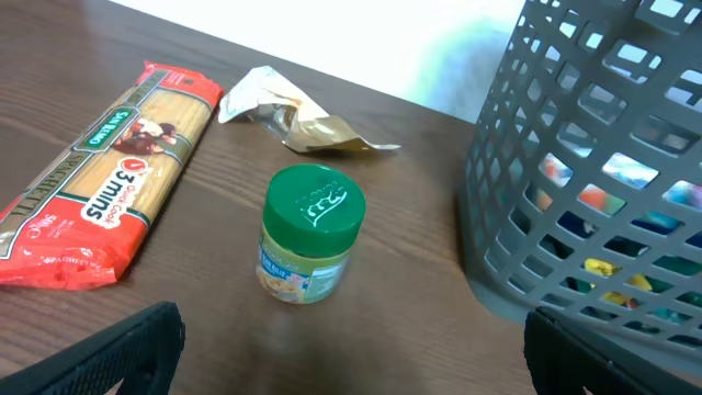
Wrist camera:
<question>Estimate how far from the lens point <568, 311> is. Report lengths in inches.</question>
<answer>11.2 in</answer>
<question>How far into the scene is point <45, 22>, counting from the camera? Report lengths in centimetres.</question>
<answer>47.9 cm</answer>
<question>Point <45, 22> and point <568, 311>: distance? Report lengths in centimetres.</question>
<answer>70.4 cm</answer>
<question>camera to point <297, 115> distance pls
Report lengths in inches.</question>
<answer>15.4 in</answer>
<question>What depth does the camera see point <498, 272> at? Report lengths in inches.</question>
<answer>11.0 in</answer>
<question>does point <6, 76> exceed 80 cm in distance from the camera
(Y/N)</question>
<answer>N</answer>
